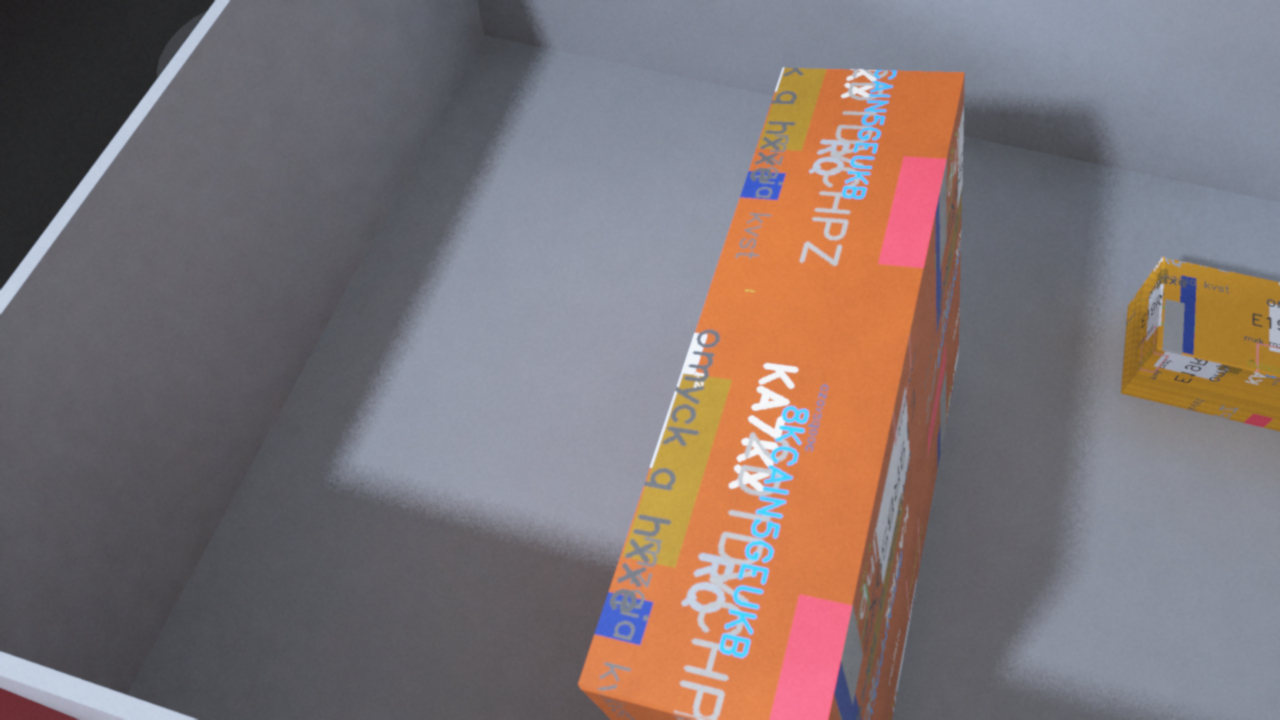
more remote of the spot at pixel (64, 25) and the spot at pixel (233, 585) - the spot at pixel (64, 25)
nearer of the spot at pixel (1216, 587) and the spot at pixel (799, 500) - the spot at pixel (799, 500)
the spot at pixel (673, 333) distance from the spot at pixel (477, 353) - 92 mm
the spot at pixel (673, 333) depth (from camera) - 483 mm
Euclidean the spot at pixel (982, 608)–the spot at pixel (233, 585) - 307 mm
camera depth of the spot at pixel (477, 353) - 479 mm
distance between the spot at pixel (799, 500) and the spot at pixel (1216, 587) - 256 mm
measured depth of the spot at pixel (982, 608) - 415 mm
